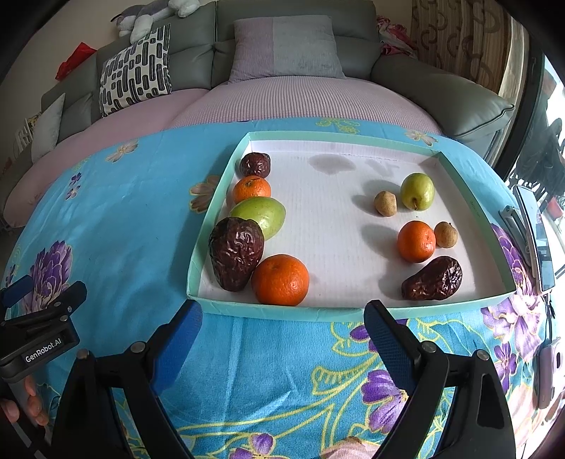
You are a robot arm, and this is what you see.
**Question:** How far does the spot at [398, 335] sit from the spot at [352, 138]? I need it in centimetres.
**Answer:** Around 25.9 cm, point to point.

**Question:** How far does the spot at [458, 291] sit from the spot at [442, 104]? I need it in centimetres.
**Answer:** Around 56.6 cm, point to point.

**Question:** How far does the spot at [303, 422] sit from the spot at [211, 268]? I need it in centimetres.
**Answer:** Around 13.6 cm, point to point.

